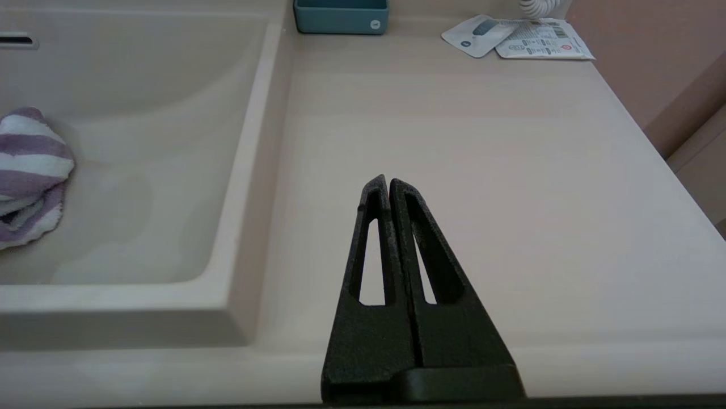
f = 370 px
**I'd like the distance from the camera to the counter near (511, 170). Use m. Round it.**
0.34 metres, roughly.

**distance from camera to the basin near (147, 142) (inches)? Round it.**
I'd estimate 16 inches.

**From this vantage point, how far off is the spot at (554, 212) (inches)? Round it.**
Estimated at 12 inches.

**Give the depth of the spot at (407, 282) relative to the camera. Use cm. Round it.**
It's 9 centimetres away.

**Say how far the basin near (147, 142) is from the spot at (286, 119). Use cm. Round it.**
That's roughly 18 centimetres.

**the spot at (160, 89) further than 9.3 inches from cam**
Yes

